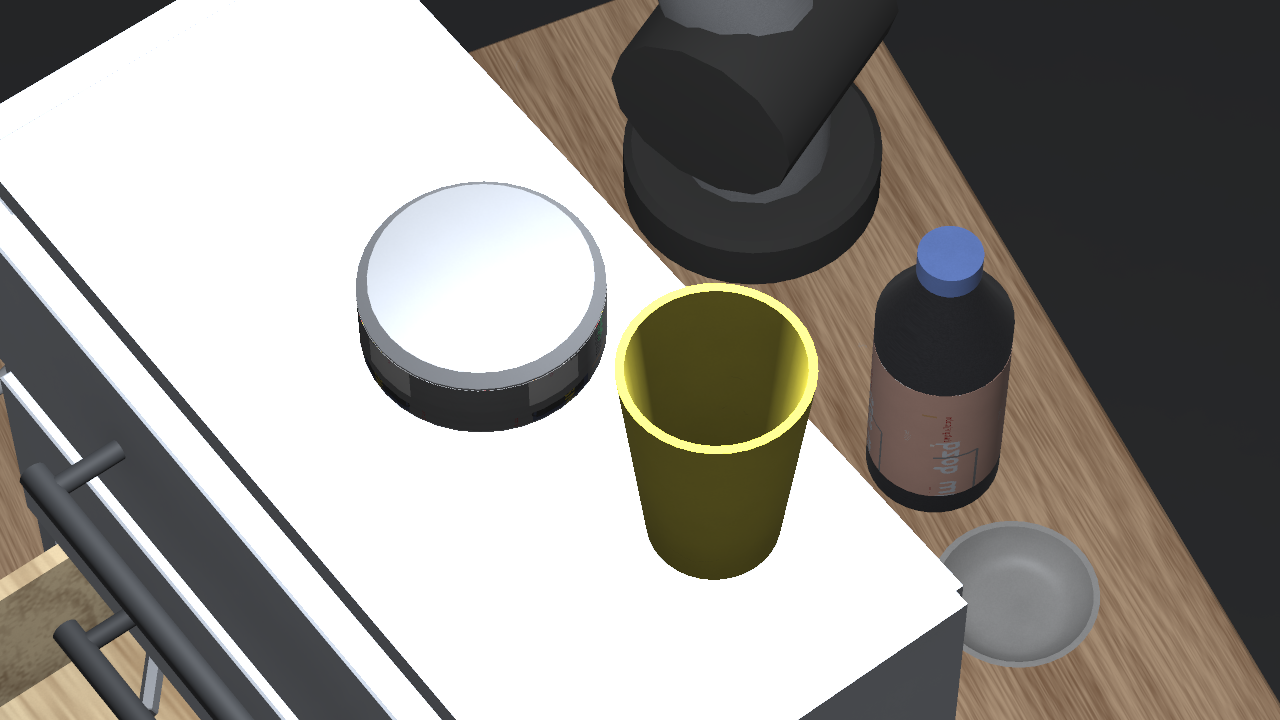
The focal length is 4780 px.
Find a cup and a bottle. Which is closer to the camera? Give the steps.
Cup: at (715, 396), depth ≈ 157.8 cm
Bottle: at (939, 376), depth ≈ 216.1 cm
Compare the depths: 157.8 < 216.1
Closer: cup
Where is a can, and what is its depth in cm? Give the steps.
Location: (482, 306)
Edges: (474, 182), (490, 431)
Apparent size = sqrt((490 - 474)^2 + (431 - 182)^2) = 250 px
Actual size ≈ 8.7 cm
Distance from the camera = focal length * actual size / apparent size = 4780 * 8.7 / 250 = 166.3 cm
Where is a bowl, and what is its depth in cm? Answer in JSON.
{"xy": [1023, 593], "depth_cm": 223.1}
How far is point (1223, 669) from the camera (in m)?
2.213
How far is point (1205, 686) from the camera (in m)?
2.208
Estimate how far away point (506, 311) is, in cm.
160.4
